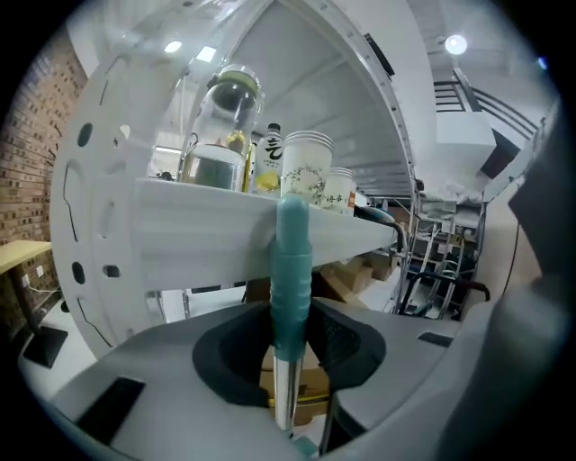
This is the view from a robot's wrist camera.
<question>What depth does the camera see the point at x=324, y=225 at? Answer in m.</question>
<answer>0.12 m.</answer>
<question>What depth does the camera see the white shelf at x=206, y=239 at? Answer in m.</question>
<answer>0.06 m.</answer>
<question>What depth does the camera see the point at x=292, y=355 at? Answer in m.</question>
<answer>0.09 m.</answer>
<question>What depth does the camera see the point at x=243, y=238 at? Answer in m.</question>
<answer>0.07 m.</answer>
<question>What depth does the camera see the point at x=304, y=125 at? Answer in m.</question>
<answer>0.51 m.</answer>
